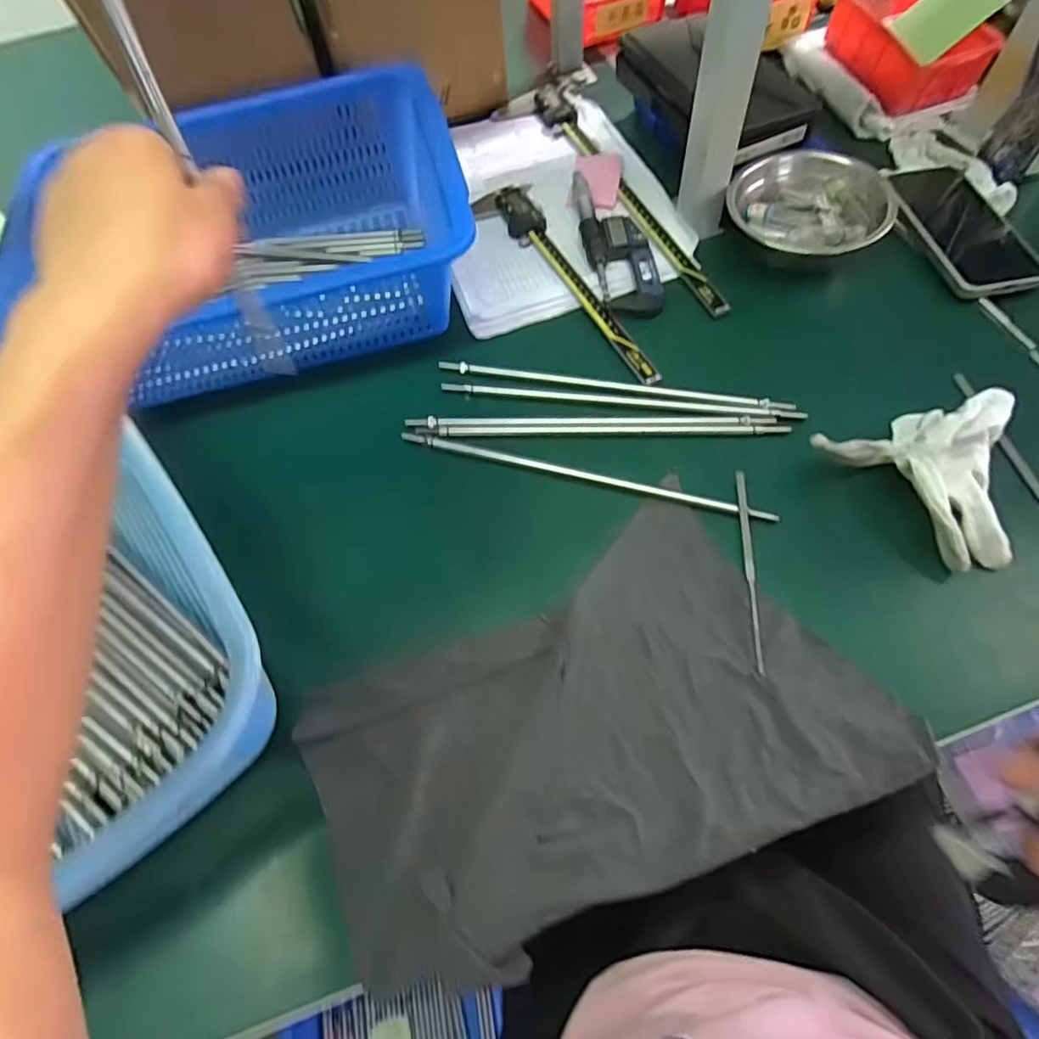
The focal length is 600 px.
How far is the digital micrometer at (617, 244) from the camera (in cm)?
52.6
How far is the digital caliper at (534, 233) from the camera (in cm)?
52.8
